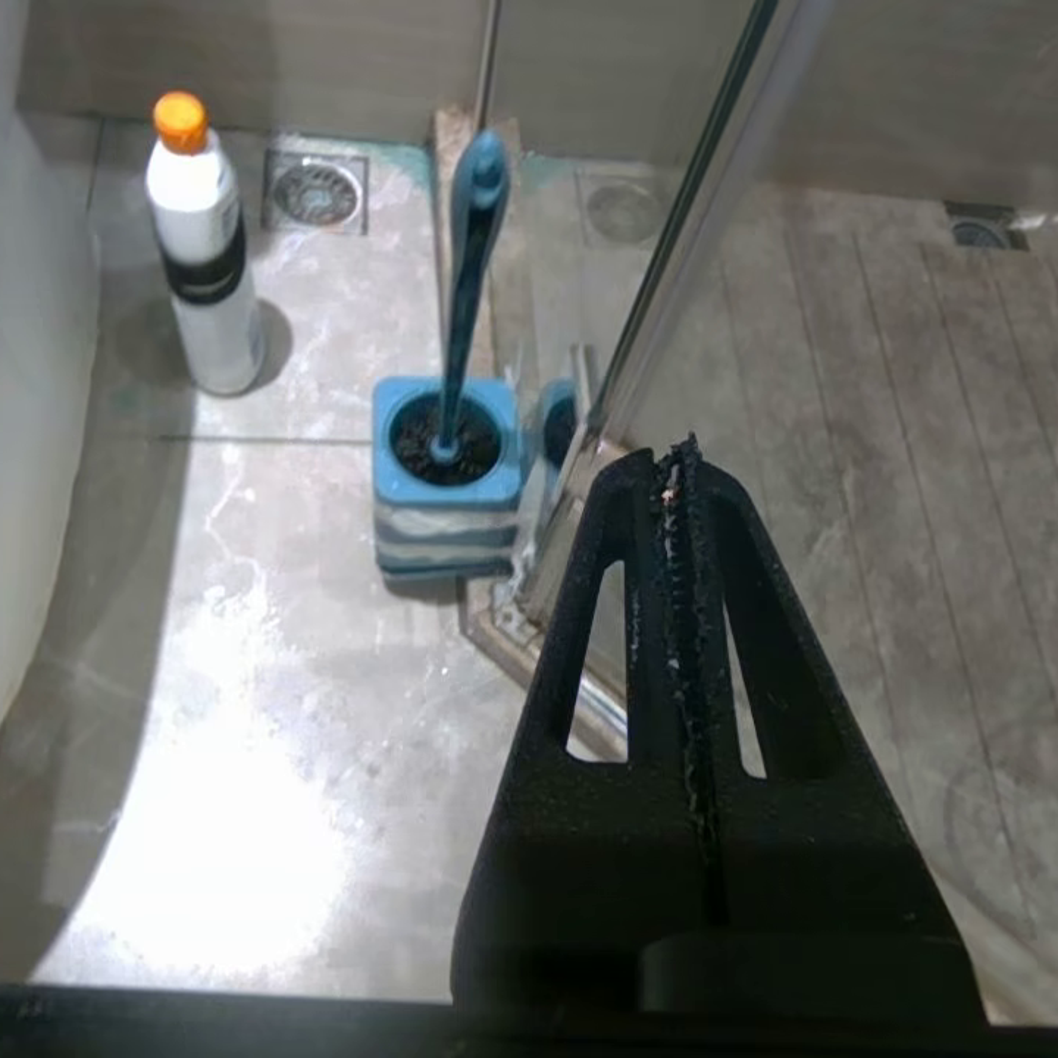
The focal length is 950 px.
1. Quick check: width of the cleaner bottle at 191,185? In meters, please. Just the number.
0.061
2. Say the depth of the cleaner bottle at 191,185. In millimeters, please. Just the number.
639
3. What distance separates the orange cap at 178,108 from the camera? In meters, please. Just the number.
0.611
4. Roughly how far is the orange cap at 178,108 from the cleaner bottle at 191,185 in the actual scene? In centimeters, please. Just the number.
4.9
